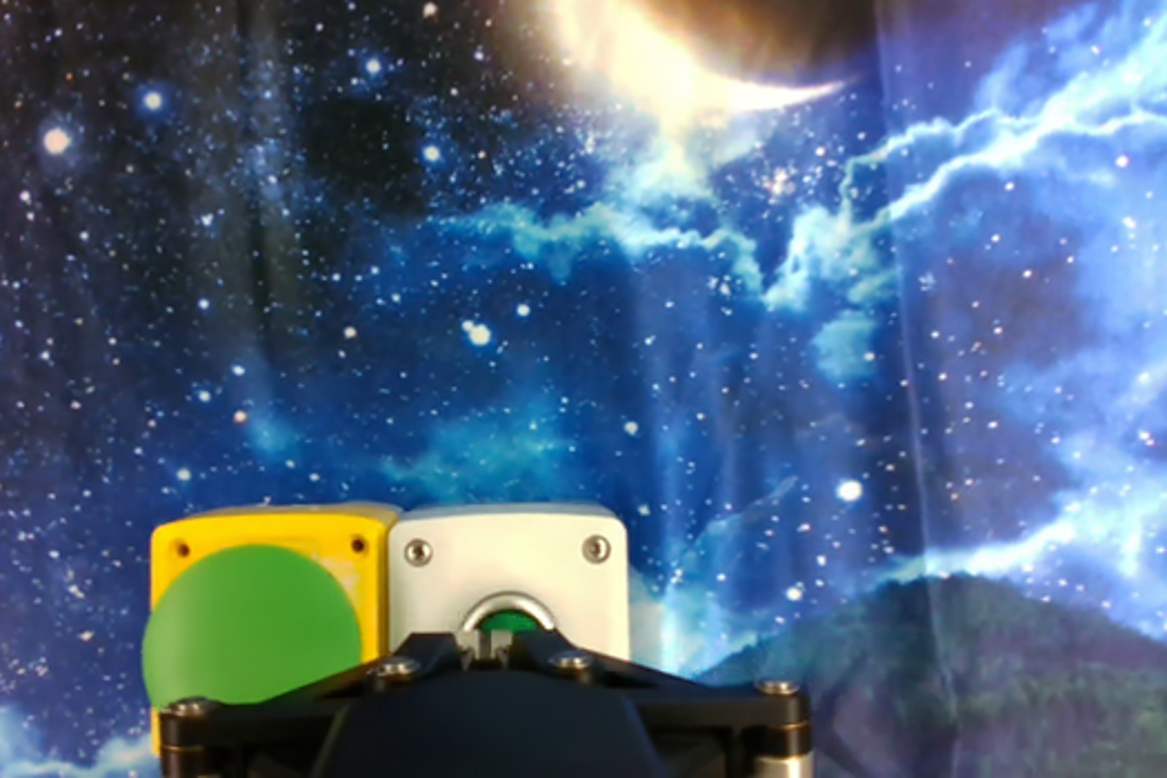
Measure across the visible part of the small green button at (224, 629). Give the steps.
Physical span ~ 5.8 cm
Edge pixels: (144, 650), (346, 599)
Span in the image = sqrt((346 - 144)**2 + (650 - 599)**2) = 208 px
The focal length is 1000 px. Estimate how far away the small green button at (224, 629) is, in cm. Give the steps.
Distance from the camera = focal length * physical span / span in the image = 1000 * 5.8 / 208 = 27.9 cm
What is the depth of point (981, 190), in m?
0.363
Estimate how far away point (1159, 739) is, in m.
0.355
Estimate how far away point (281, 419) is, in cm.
36.5
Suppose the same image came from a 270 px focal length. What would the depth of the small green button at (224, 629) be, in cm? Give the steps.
Distance from the camera = focal length * physical span / span in the image = 270 * 5.8 / 208 = 7.5 cm
